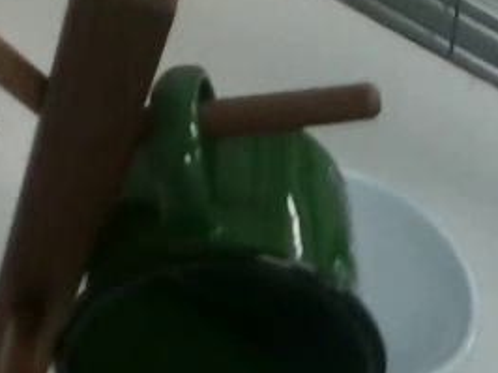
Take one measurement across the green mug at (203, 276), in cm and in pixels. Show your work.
Physical size: about 8.2 cm
Opposite edges: (100, 238), (381, 342)
Size in the image = sqrt((381 - 100)^2 + (342 - 238)^2) = 300 px
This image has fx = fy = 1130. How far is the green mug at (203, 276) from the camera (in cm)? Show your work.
Depth = focal length * physical size / size in the image = 1130 * 8.2 / 300 = 30.9 cm
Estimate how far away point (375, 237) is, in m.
0.641
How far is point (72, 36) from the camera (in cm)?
26.3
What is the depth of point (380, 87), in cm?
80.0
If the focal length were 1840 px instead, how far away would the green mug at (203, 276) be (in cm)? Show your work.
Depth = focal length * physical size / size in the image = 1840 * 8.2 / 300 = 50.3 cm
